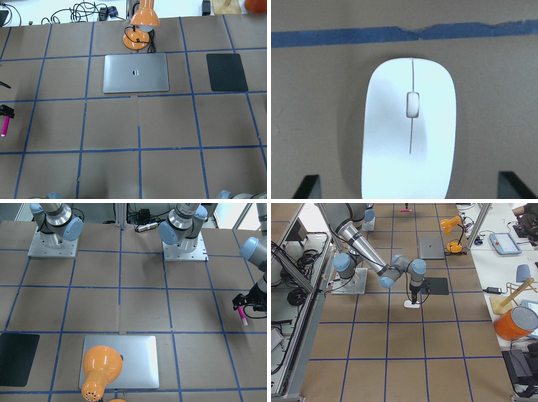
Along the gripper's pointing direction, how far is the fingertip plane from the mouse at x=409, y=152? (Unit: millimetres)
approx. 38 mm
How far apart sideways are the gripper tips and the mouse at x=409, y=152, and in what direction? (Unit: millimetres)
4 mm right
